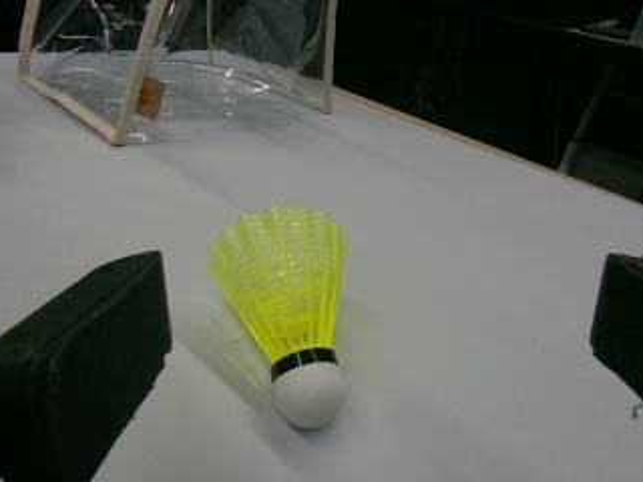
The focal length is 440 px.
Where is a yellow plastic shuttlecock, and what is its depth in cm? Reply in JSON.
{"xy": [276, 256], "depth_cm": 17.6}
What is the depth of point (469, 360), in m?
0.211
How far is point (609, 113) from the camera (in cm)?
144.3
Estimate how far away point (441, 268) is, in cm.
27.4
